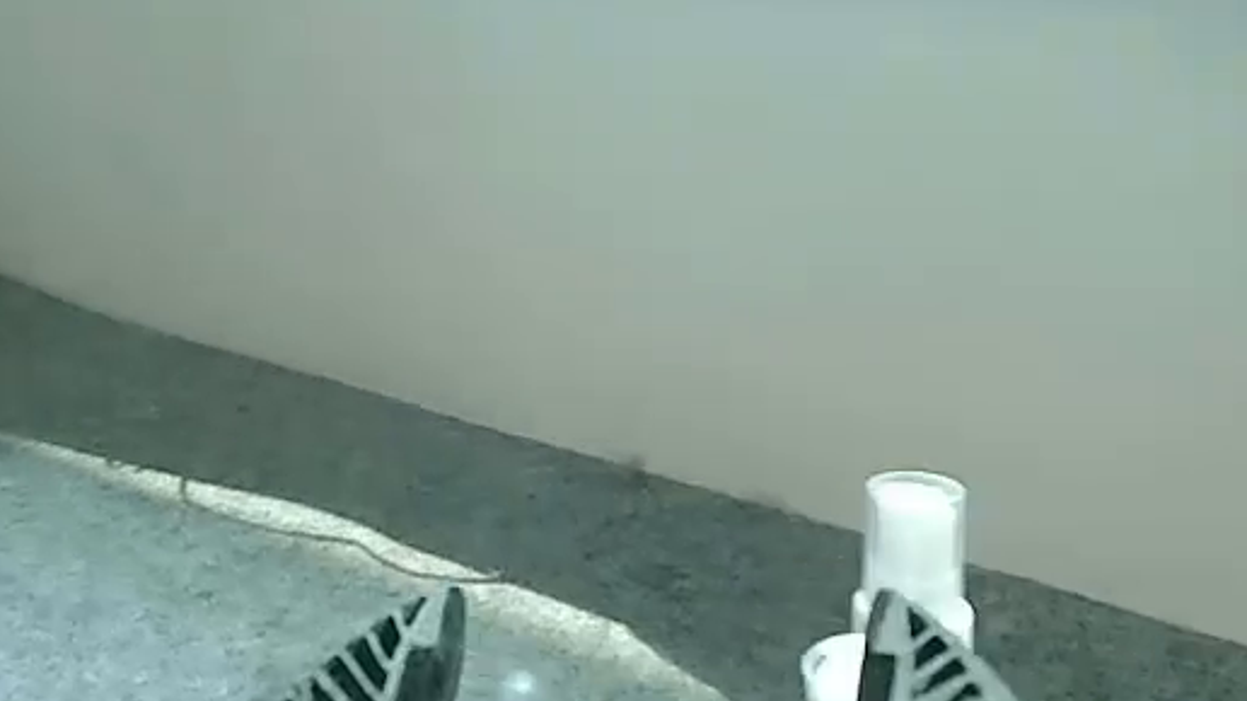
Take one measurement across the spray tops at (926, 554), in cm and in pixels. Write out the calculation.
Actual span ≈ 1.9 cm
Opposite edges: (863, 554), (965, 554)
Span in pixels = 965 − 863 = 102 px
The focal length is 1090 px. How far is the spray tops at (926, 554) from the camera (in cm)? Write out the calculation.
Distance = focal length × actual span / span in pixels = 1090 × 1.9 / 102 = 20.3 cm
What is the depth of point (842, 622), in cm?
38.8
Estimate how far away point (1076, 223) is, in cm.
34.5
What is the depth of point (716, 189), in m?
0.401
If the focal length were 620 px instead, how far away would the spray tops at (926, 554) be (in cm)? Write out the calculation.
Distance = focal length × actual span / span in pixels = 620 × 1.9 / 102 = 11.5 cm
